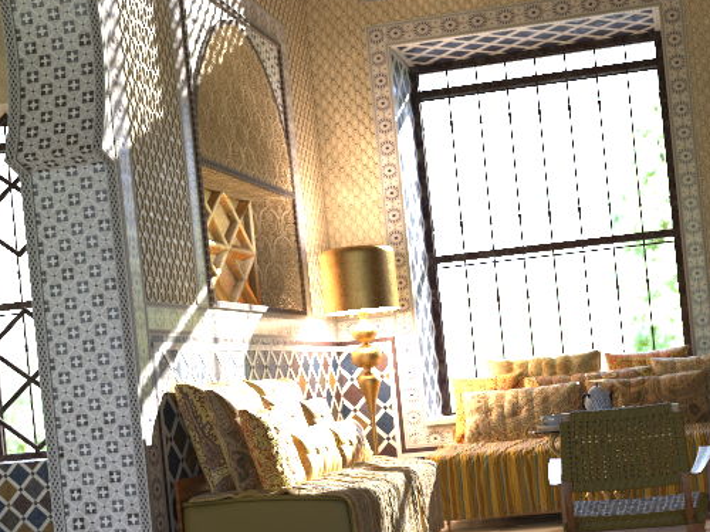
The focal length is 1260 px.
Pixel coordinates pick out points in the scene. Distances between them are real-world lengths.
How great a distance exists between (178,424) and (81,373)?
0.86m

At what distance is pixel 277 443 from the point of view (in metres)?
8.90

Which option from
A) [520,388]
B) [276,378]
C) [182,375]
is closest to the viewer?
[182,375]

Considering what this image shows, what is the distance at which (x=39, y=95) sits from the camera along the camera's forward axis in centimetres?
879

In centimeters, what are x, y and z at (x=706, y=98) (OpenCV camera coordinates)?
(351, -168, 1252)

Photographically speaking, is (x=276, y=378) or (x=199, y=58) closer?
(x=199, y=58)

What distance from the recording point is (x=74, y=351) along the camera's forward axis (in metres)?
8.65

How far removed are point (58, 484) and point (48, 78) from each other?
8.95 ft

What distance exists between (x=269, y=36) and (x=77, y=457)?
5.17 m

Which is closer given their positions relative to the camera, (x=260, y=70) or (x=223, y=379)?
(x=223, y=379)

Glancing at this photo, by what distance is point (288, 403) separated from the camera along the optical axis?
9.99 meters

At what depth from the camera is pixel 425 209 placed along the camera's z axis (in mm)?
14191

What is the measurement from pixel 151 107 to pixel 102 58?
2.61ft

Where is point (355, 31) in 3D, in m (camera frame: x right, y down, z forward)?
(0.02, -2.45, 13.55)

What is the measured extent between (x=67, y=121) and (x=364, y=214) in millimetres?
5143

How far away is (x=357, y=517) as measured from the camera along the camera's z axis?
847 centimetres

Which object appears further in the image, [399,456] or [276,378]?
[399,456]

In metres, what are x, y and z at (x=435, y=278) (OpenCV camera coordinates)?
(0.90, 0.14, 14.11)

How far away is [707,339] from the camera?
12343 mm

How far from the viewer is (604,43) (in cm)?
1379

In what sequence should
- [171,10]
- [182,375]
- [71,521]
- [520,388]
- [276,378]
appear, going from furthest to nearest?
[520,388], [276,378], [171,10], [182,375], [71,521]

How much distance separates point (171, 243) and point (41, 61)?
5.06ft

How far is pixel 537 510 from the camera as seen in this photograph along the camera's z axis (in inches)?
448
